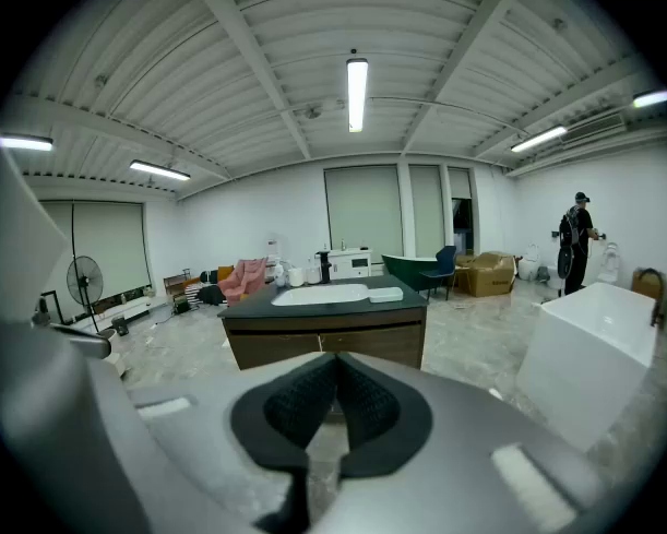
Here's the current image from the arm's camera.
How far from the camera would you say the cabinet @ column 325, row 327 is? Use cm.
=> 54.2 centimeters from the camera.
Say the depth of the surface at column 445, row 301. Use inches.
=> The camera is 83.8 inches from the surface at column 445, row 301.
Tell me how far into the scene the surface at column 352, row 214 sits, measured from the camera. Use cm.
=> The depth is 343.6 centimeters.
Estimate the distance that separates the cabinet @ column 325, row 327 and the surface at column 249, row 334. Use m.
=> roughly 0.312 meters
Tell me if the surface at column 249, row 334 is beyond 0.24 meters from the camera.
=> Yes.
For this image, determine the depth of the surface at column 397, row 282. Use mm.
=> Roughly 800 millimeters from the viewpoint.
